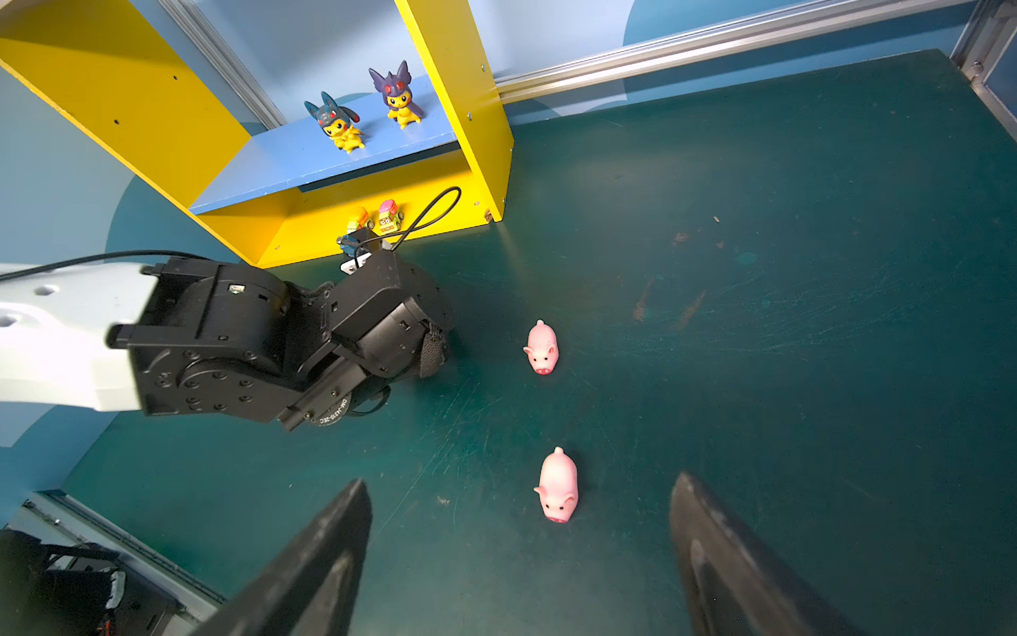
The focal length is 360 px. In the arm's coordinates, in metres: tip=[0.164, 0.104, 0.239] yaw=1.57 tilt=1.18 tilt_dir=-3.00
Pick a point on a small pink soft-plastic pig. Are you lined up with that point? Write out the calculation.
Small pink soft-plastic pig: pixel (559, 488)
Going straight down, the gripper lands at: (612, 574)
Gap right in the picture: about -0.030 m
Gap up in the picture: about 0.052 m
Picture right, in the arm's axes = (cos(yaw), sin(yaw)) = (cos(1.57), sin(1.57)) = (0.001, 1.000)
Picture up, in the arm's axes = (-sin(yaw), cos(yaw)) = (-1.000, 0.001)
Move = gap right * picture right + gap up * picture up = -0.030 * (0.001, 1.000) + 0.052 * (-1.000, 0.001) = (-0.052, -0.030) m
New position = tip + move = (0.164, 0.104) + (-0.052, -0.030) = (0.112, 0.074) m
Length of the move = sqrt((-0.052)^2 + (-0.030)^2) = 0.060 m
Lined up (within 0.02 m)? 0.060 >= 0.02, so no
